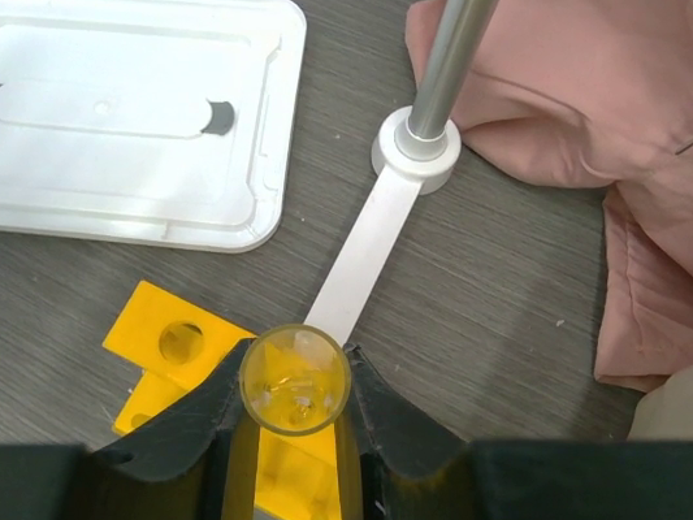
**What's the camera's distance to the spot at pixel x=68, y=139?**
40.3 cm

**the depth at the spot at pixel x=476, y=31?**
28.5 cm

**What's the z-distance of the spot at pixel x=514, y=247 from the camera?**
39.7 cm

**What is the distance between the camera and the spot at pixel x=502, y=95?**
34.1 cm

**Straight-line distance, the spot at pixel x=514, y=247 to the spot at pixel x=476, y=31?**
16.1 cm

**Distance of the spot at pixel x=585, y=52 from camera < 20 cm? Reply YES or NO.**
NO

